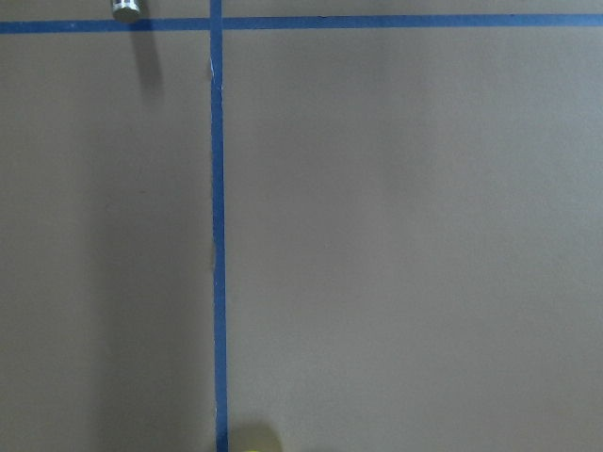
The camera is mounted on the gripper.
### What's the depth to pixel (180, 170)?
36.0 cm.

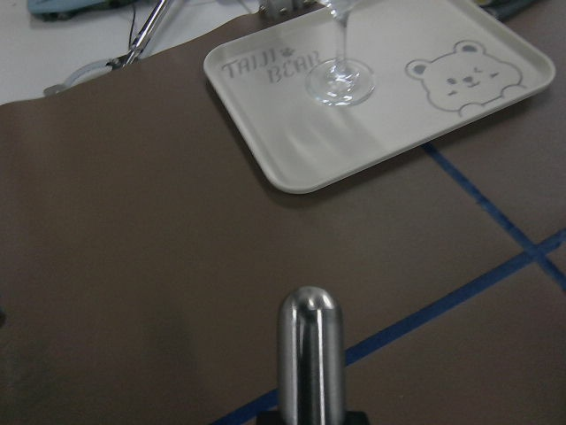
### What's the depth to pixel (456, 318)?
29.8 cm.

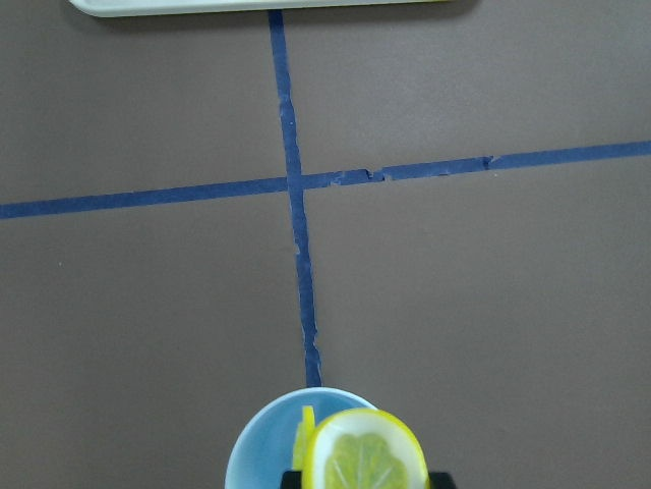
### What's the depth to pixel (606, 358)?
28.8 cm.

